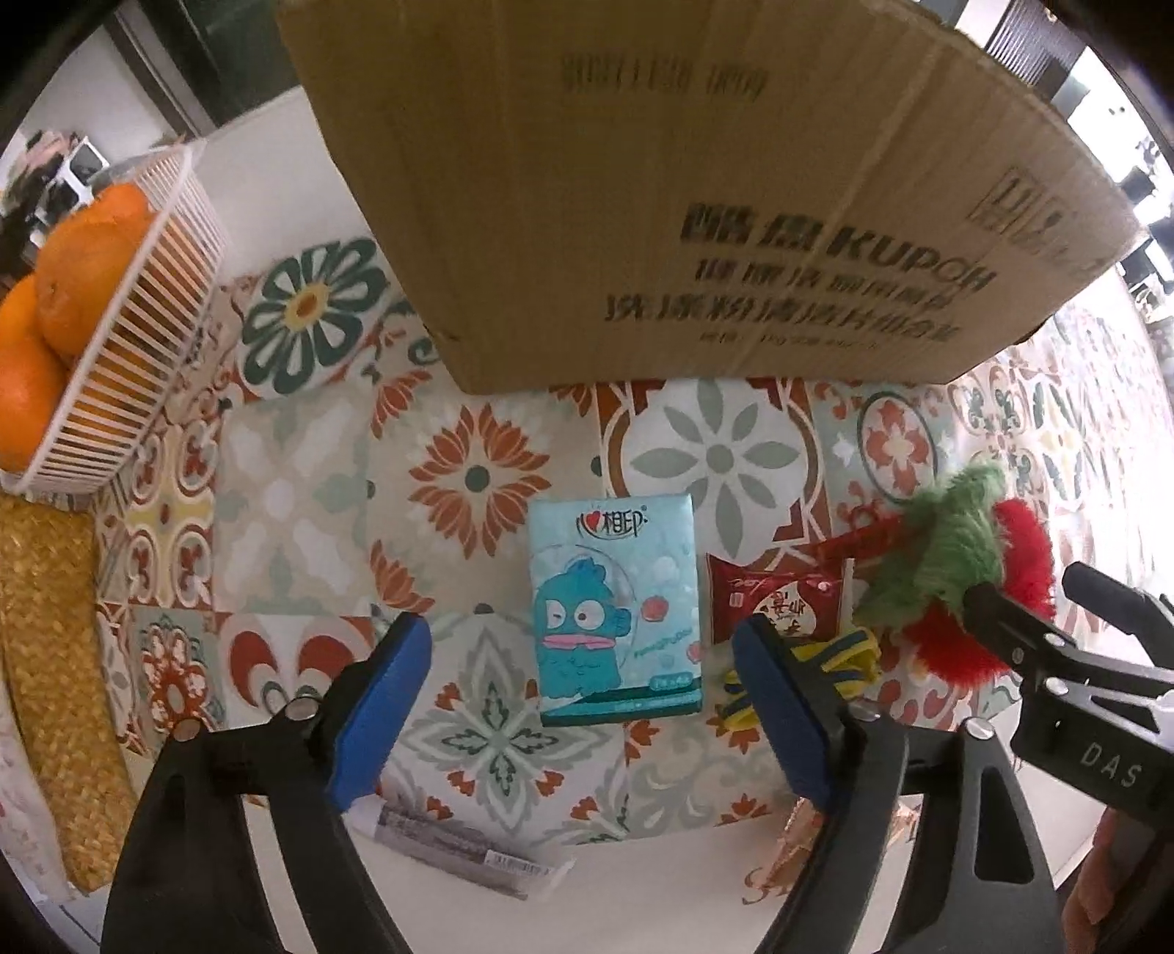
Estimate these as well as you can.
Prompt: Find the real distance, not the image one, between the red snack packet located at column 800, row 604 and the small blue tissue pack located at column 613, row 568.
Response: 7 cm

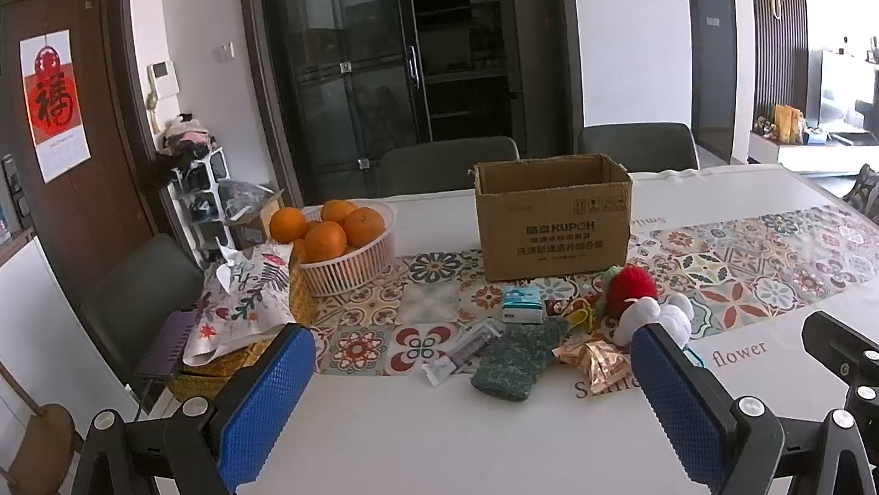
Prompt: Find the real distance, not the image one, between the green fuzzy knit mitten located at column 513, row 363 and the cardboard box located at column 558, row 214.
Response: 23 cm

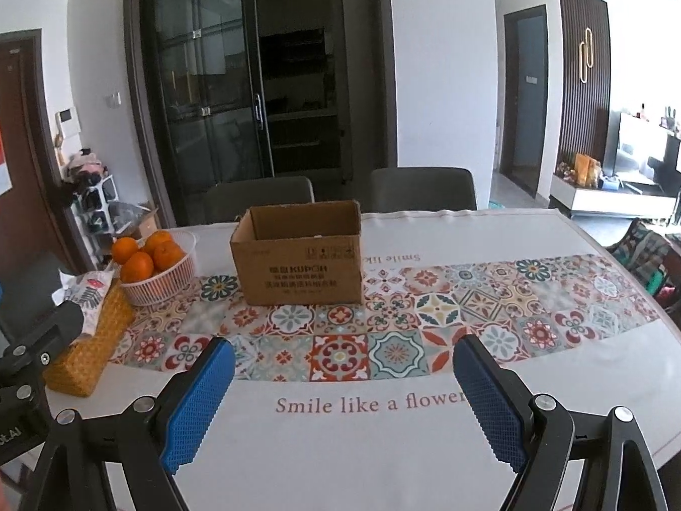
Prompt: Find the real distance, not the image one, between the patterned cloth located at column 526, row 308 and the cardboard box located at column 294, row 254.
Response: 47 cm

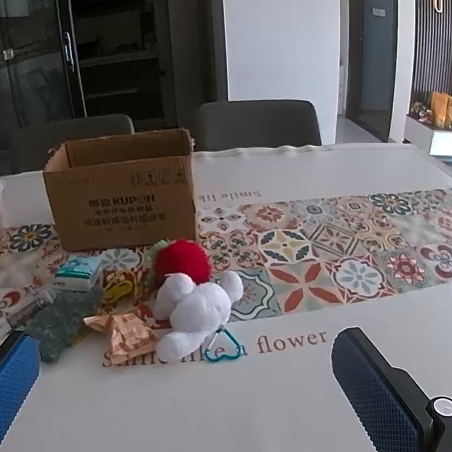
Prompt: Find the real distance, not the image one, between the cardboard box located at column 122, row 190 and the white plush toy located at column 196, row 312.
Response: 23 cm

